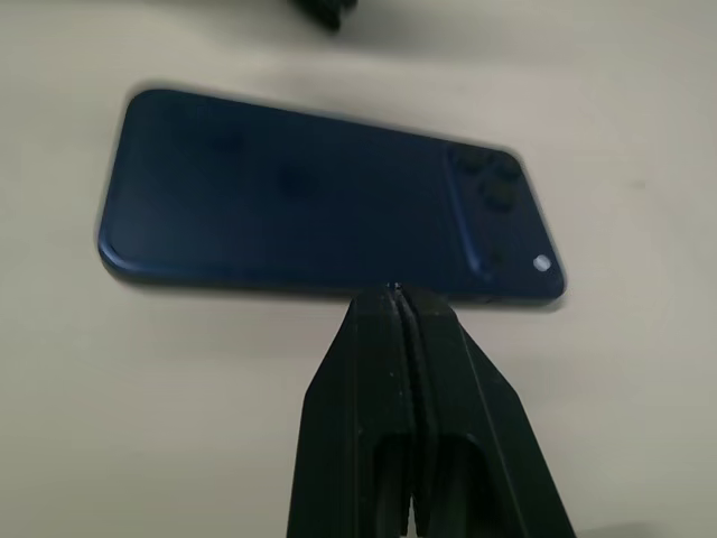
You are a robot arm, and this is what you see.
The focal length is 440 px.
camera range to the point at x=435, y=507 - 2.4 in
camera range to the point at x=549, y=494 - 2.1 in
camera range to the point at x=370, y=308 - 3.1 in
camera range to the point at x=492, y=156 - 7.9 in
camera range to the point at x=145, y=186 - 5.4 in
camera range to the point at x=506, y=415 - 2.4 in
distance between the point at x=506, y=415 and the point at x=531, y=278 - 4.8 in
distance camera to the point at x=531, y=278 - 6.8 in
